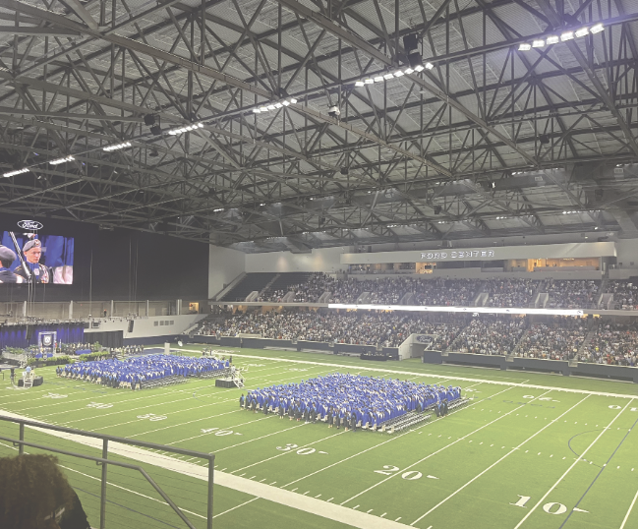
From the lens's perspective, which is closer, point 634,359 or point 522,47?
point 522,47

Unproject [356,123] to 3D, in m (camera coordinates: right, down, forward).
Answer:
(1.80, -6.80, 25.91)

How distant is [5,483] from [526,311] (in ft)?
144

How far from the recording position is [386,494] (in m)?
13.8

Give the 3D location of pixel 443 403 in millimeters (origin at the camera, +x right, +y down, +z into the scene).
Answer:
(5465, 6089, 23531)

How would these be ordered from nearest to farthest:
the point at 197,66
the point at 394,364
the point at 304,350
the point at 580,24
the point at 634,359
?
the point at 580,24
the point at 197,66
the point at 634,359
the point at 394,364
the point at 304,350

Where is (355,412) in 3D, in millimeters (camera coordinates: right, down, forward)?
(1428, 5810, 21109)

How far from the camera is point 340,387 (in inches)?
1022

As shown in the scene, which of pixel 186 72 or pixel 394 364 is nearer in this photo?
pixel 186 72

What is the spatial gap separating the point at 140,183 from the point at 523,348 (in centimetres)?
2938

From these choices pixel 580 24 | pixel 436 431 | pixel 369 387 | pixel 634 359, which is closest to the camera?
pixel 580 24

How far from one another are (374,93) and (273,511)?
1707 centimetres

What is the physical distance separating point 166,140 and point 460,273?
32.5 m

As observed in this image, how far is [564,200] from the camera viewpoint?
3903 centimetres

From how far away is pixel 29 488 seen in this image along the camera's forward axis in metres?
2.54

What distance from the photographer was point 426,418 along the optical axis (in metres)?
22.4

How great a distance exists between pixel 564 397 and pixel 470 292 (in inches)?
840

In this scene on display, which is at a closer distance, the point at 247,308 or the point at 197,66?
the point at 197,66

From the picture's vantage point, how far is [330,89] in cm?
1880

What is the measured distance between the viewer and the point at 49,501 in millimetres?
2561

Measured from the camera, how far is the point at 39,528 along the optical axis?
252 cm

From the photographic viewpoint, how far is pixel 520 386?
31266 mm

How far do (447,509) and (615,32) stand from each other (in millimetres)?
15373
